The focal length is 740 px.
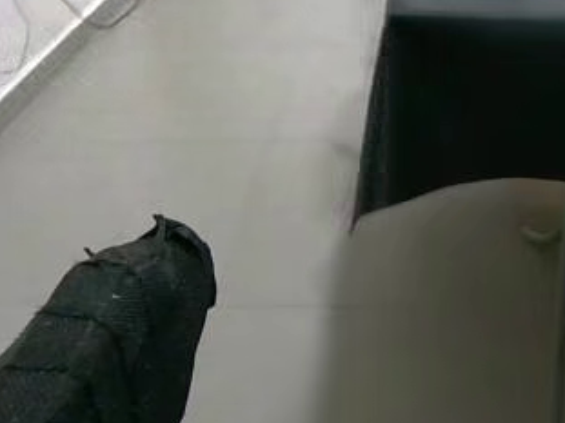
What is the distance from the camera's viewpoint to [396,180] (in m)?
0.416

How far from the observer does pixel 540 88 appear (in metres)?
0.402

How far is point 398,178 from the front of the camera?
1.363 ft

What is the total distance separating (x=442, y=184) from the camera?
0.430 metres

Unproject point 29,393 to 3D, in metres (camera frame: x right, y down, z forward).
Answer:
(-0.022, 0.016, 0.070)

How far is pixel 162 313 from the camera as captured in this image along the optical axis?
88 mm

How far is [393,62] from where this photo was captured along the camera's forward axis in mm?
415

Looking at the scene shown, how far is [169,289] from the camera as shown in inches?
3.55

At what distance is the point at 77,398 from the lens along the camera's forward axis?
0.071m

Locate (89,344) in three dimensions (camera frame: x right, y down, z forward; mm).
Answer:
(-18, 13, 76)

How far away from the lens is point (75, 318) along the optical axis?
80 mm
